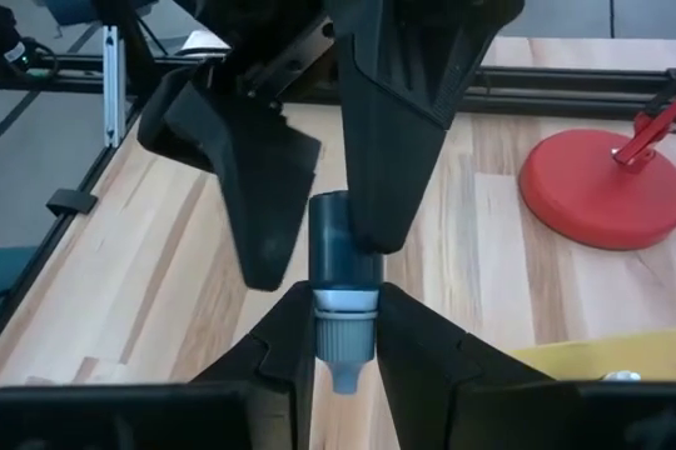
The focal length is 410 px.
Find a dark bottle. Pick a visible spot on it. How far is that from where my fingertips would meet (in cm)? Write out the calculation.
Where the fingertips would meet: pixel (343, 296), depth ≈ 10.9 cm
Dark bottle: pixel (341, 255), depth ≈ 9.8 cm
Ahead = object depth - fingertip depth = 9.8 - 10.9 = -1.1 cm
Right of the fingertips ≈ -0.2 cm
Down from the fingertips ≈ -1.2 cm
Straight-line distance = √(ahead² + right² + down²) = √((-1.1)² + (-0.2)² + (-1.2)²) = 1.6 cm
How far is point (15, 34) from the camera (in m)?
0.608
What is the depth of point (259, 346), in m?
0.070
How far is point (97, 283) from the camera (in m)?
0.421
